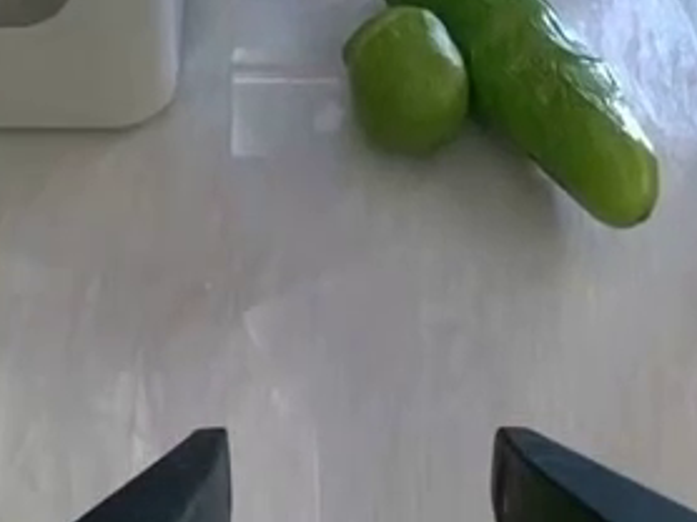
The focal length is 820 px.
- Estimate the lime at column 399, row 56's real width, not how big it looks in the image. (in centimetres)
= 4.2
- I'd like the distance from the camera to the cucumber at column 545, row 91. (in centimetres)
= 28.9
